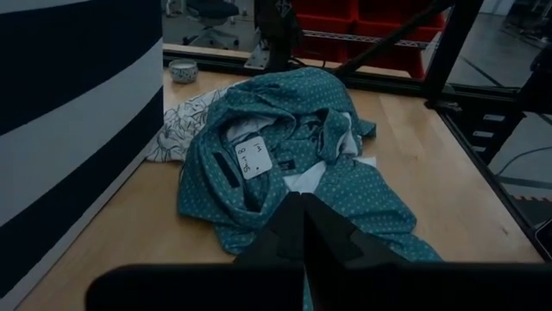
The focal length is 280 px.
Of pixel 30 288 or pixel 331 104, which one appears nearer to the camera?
pixel 30 288

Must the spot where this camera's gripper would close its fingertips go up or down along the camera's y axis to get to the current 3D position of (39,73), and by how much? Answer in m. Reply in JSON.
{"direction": "up", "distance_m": 0.074}

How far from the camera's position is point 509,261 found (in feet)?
0.999

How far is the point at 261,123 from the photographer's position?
1.120 feet

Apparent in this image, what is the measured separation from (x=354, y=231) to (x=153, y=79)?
34.5 centimetres

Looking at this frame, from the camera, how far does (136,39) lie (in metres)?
0.286

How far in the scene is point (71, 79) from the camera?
0.208 metres

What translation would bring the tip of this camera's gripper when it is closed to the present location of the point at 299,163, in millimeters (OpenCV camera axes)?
(15, -13, 219)

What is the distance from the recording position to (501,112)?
2.107 feet

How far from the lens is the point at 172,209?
32.5cm

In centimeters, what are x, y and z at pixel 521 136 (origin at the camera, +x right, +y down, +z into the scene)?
(202.1, -17.7, 229.6)

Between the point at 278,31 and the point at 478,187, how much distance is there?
466 mm

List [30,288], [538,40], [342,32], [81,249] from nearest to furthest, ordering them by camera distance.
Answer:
[30,288] → [81,249] → [342,32] → [538,40]

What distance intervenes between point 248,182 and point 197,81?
1.321ft

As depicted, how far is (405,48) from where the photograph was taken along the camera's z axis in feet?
6.736

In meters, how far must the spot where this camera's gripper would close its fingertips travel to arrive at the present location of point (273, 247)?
0.046

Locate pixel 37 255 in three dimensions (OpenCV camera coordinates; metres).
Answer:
(-0.199, 0.080, 0.229)

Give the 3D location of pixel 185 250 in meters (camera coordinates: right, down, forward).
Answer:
(-0.095, 0.094, 0.284)

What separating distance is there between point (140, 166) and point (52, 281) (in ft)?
0.547

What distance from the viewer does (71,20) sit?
19.1 cm

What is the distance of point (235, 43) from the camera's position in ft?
11.084

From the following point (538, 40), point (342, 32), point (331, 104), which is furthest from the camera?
point (538, 40)

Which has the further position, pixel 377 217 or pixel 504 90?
pixel 504 90

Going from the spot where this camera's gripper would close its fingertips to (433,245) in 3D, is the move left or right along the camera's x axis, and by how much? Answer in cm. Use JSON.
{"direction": "right", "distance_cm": 16.5}

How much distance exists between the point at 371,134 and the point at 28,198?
0.448m

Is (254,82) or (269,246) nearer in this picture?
(269,246)

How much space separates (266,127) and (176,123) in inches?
6.88
